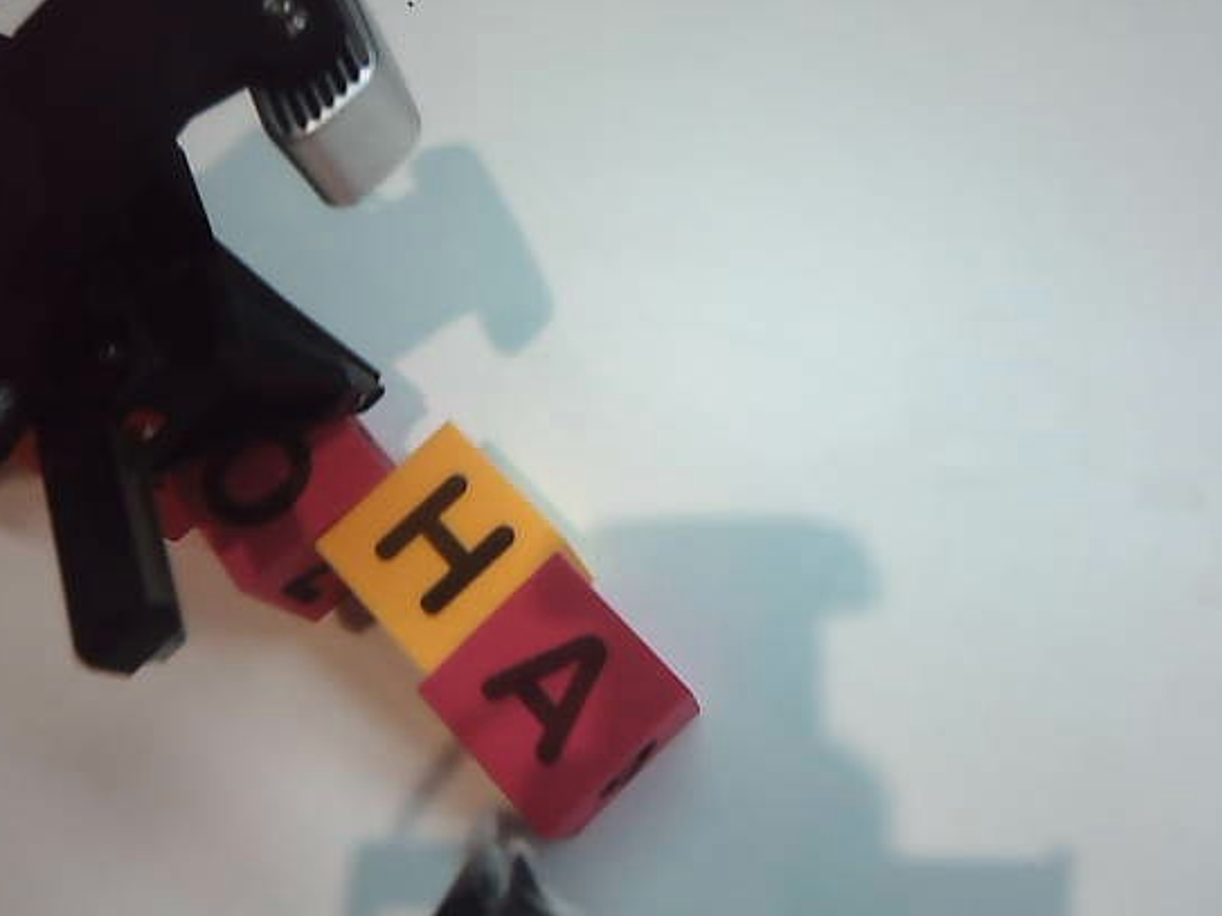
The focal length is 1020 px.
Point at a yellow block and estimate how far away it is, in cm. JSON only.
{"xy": [442, 541], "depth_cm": 27.4}
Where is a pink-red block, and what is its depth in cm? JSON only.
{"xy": [563, 703], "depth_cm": 25.6}
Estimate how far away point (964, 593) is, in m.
0.30
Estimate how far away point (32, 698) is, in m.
0.33
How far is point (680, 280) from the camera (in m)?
0.34
